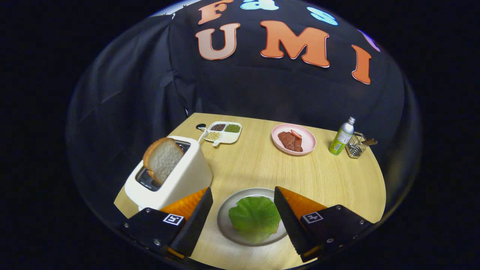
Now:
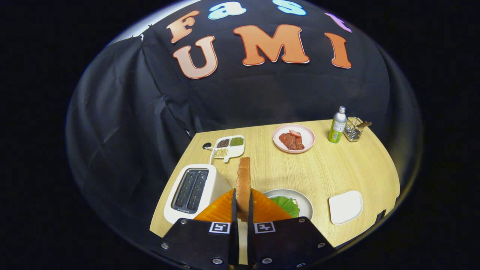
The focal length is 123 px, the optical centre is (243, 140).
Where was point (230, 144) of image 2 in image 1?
[225, 129]
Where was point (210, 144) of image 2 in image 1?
[205, 125]
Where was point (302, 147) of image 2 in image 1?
[300, 150]
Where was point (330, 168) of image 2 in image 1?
[324, 178]
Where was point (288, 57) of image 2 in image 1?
[309, 57]
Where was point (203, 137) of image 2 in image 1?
[200, 117]
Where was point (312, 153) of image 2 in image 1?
[309, 159]
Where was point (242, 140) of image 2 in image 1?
[239, 129]
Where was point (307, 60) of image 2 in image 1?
[327, 65]
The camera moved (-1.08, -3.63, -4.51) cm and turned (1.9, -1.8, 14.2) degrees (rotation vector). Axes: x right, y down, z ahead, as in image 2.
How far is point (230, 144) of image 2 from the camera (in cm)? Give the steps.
In image 1: (225, 129)
Lens distortion: small
Without the rotation = (225, 129) rotated by (-1.9, 1.8, -14.2) degrees = (227, 137)
Parallax in y = 137 - 144 = -7 px, too small to triangulate
Depth: about 59.4 cm
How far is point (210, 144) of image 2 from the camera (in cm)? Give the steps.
In image 1: (205, 125)
Lens distortion: small
Without the rotation = (205, 125) rotated by (-1.9, 1.8, -14.2) degrees = (207, 138)
Parallax in y = 138 - 144 = -6 px, too small to triangulate
Depth: about 65.2 cm
